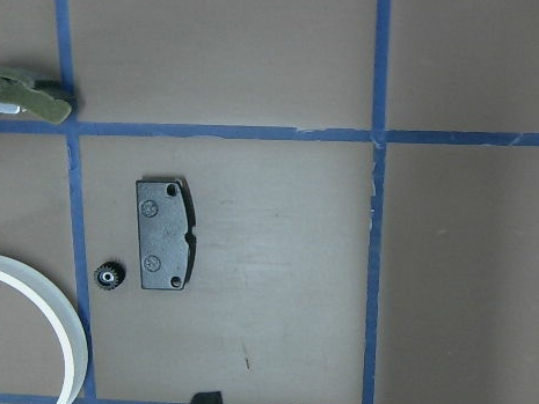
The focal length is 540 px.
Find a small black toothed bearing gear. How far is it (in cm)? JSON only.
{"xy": [110, 274], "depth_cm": 43.4}
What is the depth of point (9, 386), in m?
0.469
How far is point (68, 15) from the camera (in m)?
0.401
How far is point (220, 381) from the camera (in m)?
0.459
